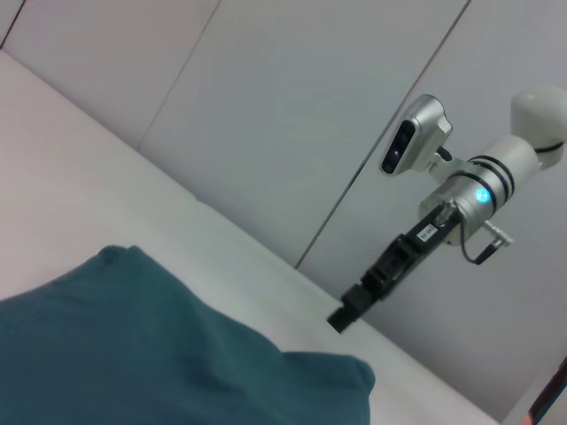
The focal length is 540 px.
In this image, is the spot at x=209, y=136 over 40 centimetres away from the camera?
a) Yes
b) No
a)
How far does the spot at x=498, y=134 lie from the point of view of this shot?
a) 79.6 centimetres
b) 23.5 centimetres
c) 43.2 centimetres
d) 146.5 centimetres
a)
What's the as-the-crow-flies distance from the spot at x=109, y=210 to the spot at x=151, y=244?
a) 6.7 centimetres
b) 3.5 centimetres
a)
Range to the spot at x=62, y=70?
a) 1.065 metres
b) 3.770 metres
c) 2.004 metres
a)
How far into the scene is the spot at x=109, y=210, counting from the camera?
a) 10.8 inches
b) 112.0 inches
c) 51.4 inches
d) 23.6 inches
d)
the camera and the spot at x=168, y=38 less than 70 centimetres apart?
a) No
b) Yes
a)
